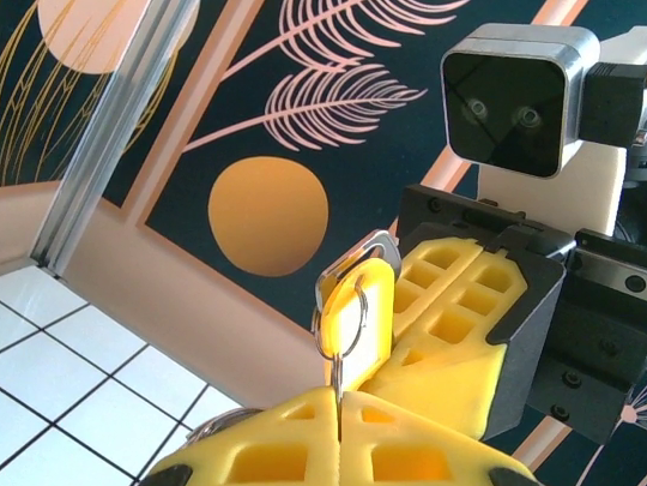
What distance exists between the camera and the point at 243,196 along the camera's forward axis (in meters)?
0.69

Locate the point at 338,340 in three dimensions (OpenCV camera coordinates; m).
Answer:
(0.003, 0.021, 0.104)

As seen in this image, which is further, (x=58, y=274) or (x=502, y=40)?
(x=58, y=274)

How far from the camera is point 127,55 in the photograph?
634 mm

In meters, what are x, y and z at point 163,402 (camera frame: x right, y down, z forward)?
(-0.196, 0.196, 0.582)

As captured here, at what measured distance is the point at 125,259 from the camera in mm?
733

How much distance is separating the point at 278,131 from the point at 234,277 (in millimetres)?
227

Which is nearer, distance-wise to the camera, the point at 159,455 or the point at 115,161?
the point at 159,455

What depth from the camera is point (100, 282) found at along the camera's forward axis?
2.446ft

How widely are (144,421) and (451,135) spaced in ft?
1.67

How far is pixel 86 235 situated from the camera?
73.4 centimetres

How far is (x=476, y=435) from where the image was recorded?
0.14m

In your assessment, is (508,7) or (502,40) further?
(508,7)

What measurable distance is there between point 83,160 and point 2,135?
0.15m

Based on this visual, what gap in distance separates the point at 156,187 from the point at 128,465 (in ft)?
1.25

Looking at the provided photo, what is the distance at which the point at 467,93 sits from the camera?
0.510ft

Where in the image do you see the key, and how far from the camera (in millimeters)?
[368,298], 107 millimeters

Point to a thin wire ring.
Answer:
(346, 318)

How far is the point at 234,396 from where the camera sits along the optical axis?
68.0 cm
